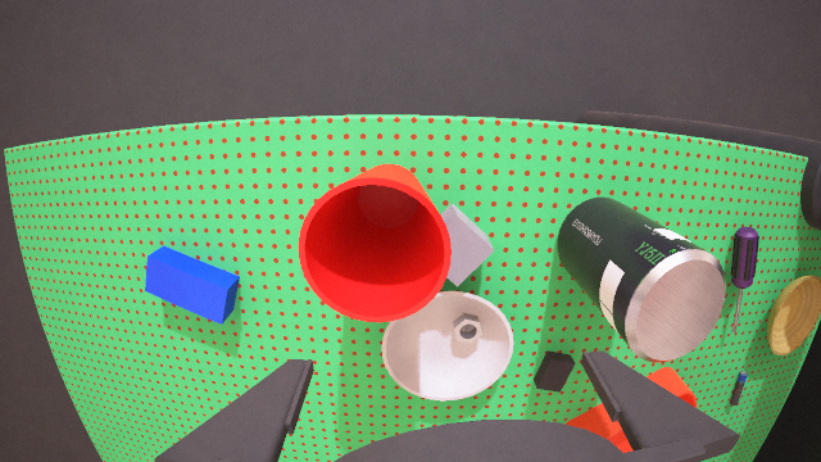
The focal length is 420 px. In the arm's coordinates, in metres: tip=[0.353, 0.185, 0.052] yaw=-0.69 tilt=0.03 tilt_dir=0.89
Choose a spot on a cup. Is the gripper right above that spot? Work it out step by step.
Cup: at (375, 247)
Going straight down, the gripper lands at: (439, 280)
Gap right in the picture ≈ -0.036 m
Gap up in the picture ≈ -0.010 m (measured parallel to the ground, though from here the point appears above the landing spot)
Picture right, in the arm's axes = (cos(yaw), sin(yaw)) = (cos(-0.69), sin(-0.69)) = (0.771, -0.637)
Picture up, in the arm's axes = (-sin(yaw), cos(yaw)) = (0.637, 0.771)
Move = gap right · picture right + gap up · picture up = -0.036 · (0.771, -0.637) + (-0.010) · (0.637, 0.771) = (-0.034, 0.015) m
Target = tip + move = (0.353, 0.185) + (-0.034, 0.015) = (0.319, 0.200) m
Length of the move = √((-0.034)² + 0.015²) = 0.037 m
Lined up (within 0.02 m)? 0.037 ≥ 0.02, so no
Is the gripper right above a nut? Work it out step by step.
Nut: at (467, 321)
Going straight down, the gripper lands at: (439, 280)
Gap right in the picture ≈ 0.027 m
Gap up in the picture ≈ -0.076 m
Picture right, in the arm's axes = (cos(yaw), sin(yaw)) = (cos(-0.69), sin(-0.69)) = (0.771, -0.637)
Picture up, in the arm's axes = (-sin(yaw), cos(yaw)) = (0.637, 0.771)
Move = gap right · picture right + gap up · picture up = 0.027 · (0.771, -0.637) + (-0.076) · (0.637, 0.771) = (-0.028, -0.076) m
Target = tip + move = (0.353, 0.185) + (-0.028, -0.076) = (0.325, 0.109) m
Length of the move = √((-0.028)² + (-0.076)²) = 0.081 m
Lined up (within 0.02 m)? 0.081 ≥ 0.02, so no
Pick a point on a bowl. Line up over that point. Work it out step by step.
Bowl: at (438, 349)
Going straight down, the gripper lands at: (439, 280)
Gap right in the picture ≈ 0.006 m
Gap up in the picture ≈ -0.108 m
Picture right, in the arm's axes = (cos(yaw), sin(yaw)) = (cos(-0.69), sin(-0.69)) = (0.771, -0.637)
Picture up, in the arm's axes = (-sin(yaw), cos(yaw)) = (0.637, 0.771)
Move = gap right · picture right + gap up · picture up = 0.006 · (0.771, -0.637) + (-0.108) · (0.637, 0.771) = (-0.064, -0.087) m
Target = tip + move = (0.353, 0.185) + (-0.064, -0.087) = (0.289, 0.098) m
Length of the move = √((-0.064)² + (-0.087)²) = 0.108 m
Lined up to begin with (within 0.02 m)? 0.108 ≥ 0.02, so no
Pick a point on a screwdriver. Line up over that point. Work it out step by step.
Screwdriver: at (743, 263)
Going straight down, the gripper lands at: (439, 280)
Gap right in the picture ≈ 0.274 m
Gap up in the picture ≈ -0.038 m (measured parallel to the ground, though from here the point appears above the landing spot)
Picture right, in the arm's axes = (cos(yaw), sin(yaw)) = (cos(-0.69), sin(-0.69)) = (0.771, -0.637)
Picture up, in the arm's axes = (-sin(yaw), cos(yaw)) = (0.637, 0.771)
Move = gap right · picture right + gap up · picture up = 0.274 · (0.771, -0.637) + (-0.038) · (0.637, 0.771) = (0.187, -0.204) m
Target = tip + move = (0.353, 0.185) + (0.187, -0.204) = (0.540, -0.019) m
Length of the move = √(0.187² + (-0.204)²) = 0.277 m
Lined up to begin with (within 0.02 m)? 0.277 ≥ 0.02, so no
